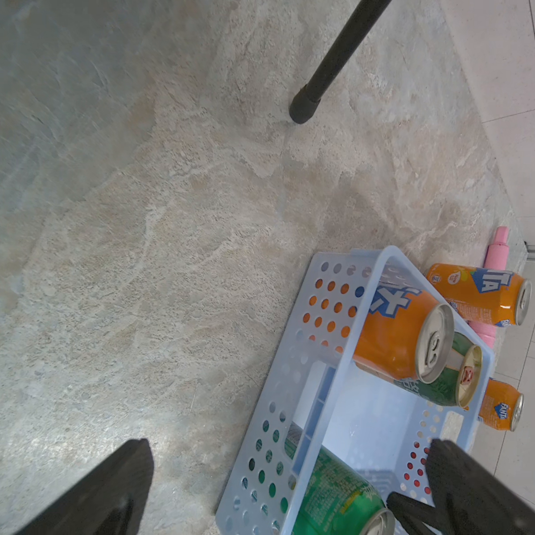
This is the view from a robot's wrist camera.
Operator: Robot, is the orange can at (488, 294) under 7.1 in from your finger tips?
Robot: no
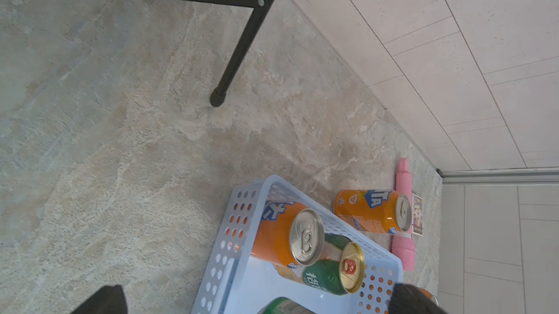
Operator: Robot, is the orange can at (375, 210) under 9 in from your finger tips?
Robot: no
